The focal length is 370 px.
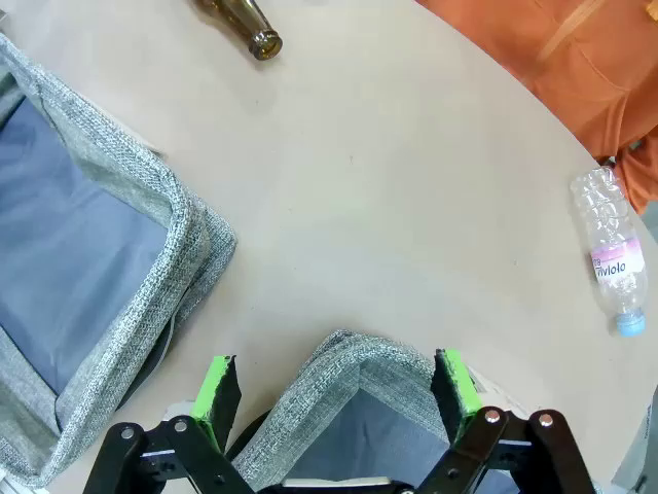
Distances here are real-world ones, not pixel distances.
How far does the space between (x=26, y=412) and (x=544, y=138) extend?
52.3 cm

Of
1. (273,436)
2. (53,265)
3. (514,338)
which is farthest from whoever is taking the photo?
(514,338)

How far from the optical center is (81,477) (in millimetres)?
213

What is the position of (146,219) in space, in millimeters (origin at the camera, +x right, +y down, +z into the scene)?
(-133, -24, 247)

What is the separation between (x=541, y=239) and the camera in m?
0.301

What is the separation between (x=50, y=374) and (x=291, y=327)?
0.194 m

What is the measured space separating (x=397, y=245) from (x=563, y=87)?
26.3cm

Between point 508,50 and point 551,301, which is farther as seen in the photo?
point 508,50

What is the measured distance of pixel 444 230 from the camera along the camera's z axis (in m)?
0.287

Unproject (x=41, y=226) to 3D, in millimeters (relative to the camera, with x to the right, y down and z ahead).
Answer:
(-230, -21, 232)

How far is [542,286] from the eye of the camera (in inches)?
11.58

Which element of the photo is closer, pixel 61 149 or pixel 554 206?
pixel 61 149

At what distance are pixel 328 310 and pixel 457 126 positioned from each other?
0.648 feet

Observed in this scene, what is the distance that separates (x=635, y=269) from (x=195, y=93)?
463mm

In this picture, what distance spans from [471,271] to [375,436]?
15.0 centimetres

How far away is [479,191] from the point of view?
0.298 metres

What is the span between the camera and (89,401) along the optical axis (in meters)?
0.145

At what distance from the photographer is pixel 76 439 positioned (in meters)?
0.145

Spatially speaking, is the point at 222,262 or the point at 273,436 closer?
the point at 273,436

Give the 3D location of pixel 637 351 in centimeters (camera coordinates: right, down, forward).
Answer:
(35.4, 11.3, 30.5)

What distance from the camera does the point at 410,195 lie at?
28.7cm

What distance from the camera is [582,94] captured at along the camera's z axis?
300 millimetres

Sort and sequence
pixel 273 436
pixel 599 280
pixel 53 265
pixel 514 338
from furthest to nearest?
pixel 599 280 > pixel 514 338 > pixel 53 265 > pixel 273 436
